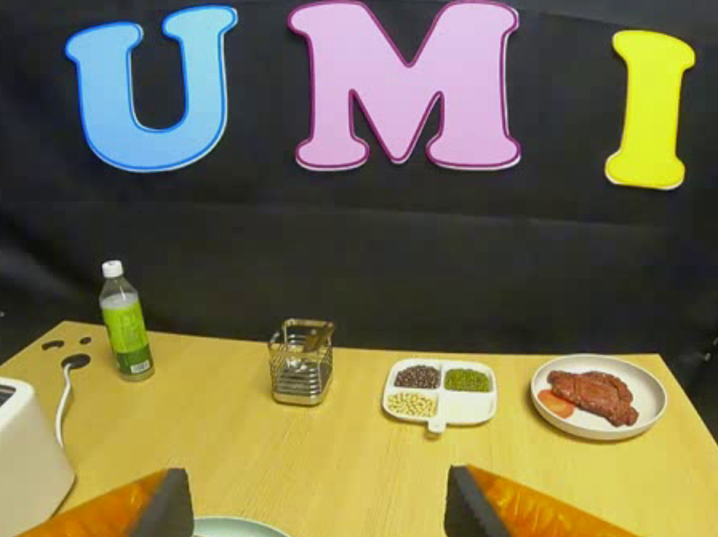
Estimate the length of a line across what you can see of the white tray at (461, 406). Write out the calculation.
Real size ~ 15.8 cm
Edges: (382, 393), (497, 399)
Size in the image = sqrt((497 - 382)**2 + (399 - 393)**2) = 115 px
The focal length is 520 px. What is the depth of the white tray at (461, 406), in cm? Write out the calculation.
Depth = focal length * real size / size in the image = 520 * 15.8 / 115 = 71.4 cm
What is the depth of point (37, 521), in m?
0.43
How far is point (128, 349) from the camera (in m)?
0.76
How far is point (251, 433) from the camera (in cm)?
65.4
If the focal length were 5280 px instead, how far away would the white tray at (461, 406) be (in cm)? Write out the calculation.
Depth = focal length * real size / size in the image = 5280 * 15.8 / 115 = 725.4 cm
